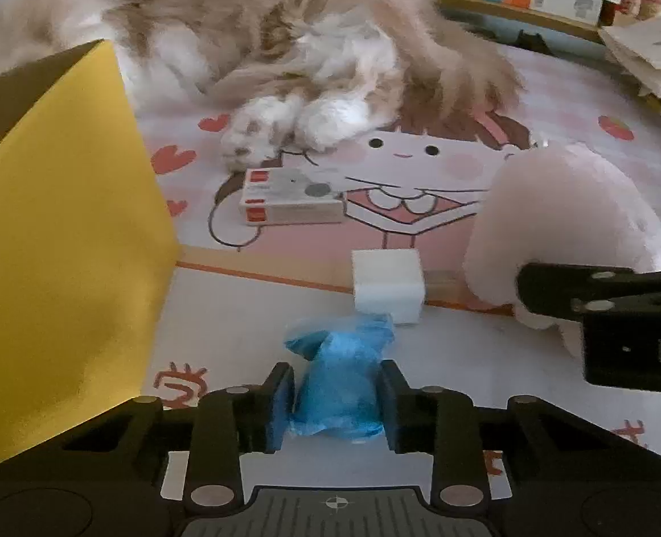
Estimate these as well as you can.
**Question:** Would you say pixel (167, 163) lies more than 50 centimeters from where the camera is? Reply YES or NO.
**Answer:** NO

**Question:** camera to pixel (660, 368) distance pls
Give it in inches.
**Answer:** 2.8 inches

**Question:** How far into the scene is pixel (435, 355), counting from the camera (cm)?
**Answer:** 17.5 centimeters

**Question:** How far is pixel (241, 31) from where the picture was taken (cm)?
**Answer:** 27.2 centimeters

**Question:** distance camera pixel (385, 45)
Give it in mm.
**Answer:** 261 millimeters

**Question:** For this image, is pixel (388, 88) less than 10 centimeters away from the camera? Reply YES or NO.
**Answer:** NO

